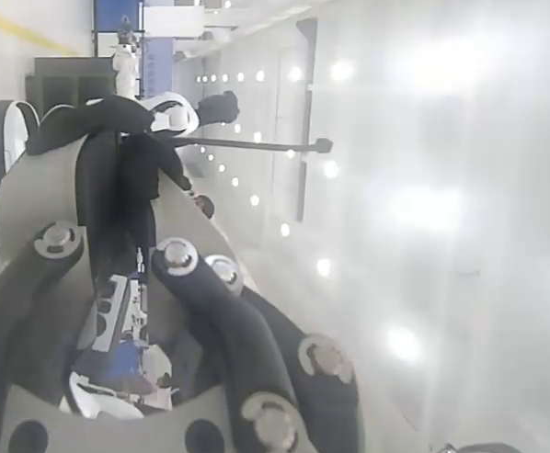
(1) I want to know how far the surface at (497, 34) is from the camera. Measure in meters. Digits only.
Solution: 6.85
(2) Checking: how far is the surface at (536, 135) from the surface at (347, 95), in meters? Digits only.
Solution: 2.53
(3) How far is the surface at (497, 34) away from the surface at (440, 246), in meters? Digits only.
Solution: 3.12
